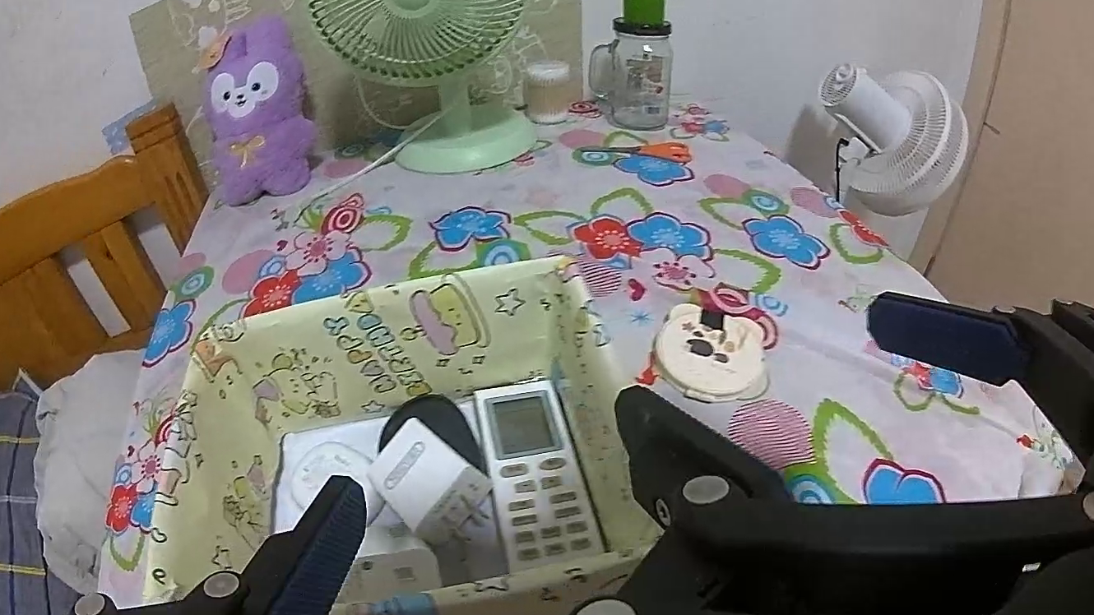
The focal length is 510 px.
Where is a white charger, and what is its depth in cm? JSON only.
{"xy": [424, 480], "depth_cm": 21.3}
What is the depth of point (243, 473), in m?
0.221
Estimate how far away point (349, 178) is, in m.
0.538
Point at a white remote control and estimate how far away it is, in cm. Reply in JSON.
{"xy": [543, 502], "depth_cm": 22.7}
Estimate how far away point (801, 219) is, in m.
0.433
